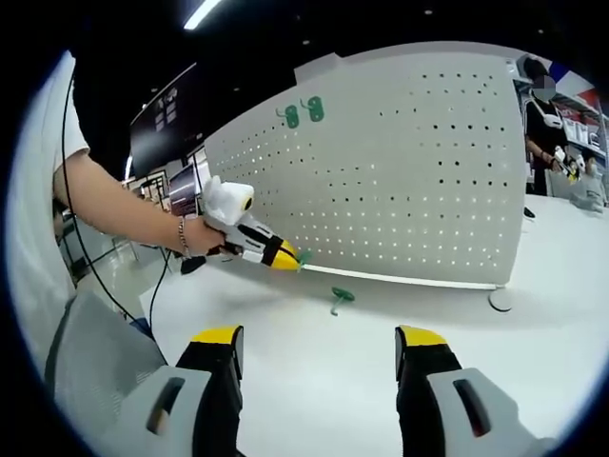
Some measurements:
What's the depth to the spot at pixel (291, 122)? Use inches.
12.7 inches
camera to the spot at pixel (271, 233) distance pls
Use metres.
0.355 metres
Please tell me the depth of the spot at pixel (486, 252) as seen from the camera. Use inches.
9.0 inches
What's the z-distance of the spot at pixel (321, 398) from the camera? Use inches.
6.6 inches
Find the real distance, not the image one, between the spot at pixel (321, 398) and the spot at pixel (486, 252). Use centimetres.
30.7 centimetres
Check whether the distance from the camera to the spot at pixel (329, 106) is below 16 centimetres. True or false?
false
